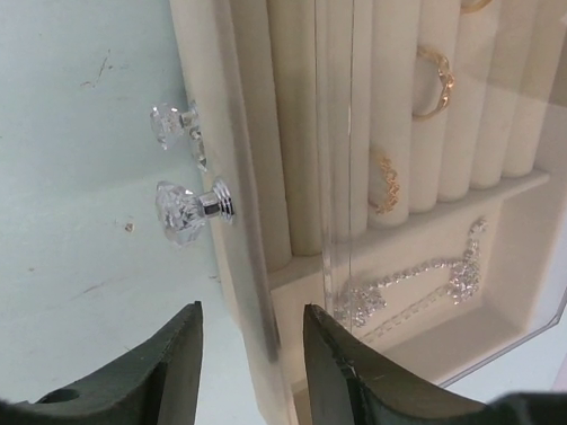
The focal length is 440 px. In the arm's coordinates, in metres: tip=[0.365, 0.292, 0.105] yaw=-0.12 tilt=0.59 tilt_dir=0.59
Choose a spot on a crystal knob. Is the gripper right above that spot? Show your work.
Crystal knob: pixel (173, 124)
Going straight down, the gripper lands at: (178, 220)
Offset right in the picture ≈ 0.001 m
Offset up in the picture ≈ 0.047 m
Picture right, in the arm's axes = (cos(yaw), sin(yaw)) = (cos(-0.12), sin(-0.12)) = (0.993, -0.120)
Picture up, in the arm's axes = (-sin(yaw), cos(yaw)) = (0.120, 0.993)
Move = offset right * picture right + offset up * picture up = 0.001 * (0.993, -0.120) + 0.047 * (0.120, 0.993) = (0.007, 0.047) m
Goal = tip + move = (0.365, 0.292) + (0.007, 0.047) = (0.372, 0.339) m
Length of the move = sqrt(0.007^2 + 0.047^2) = 0.048 m
Lined up (within 0.02 m)? 0.048 >= 0.02, so no
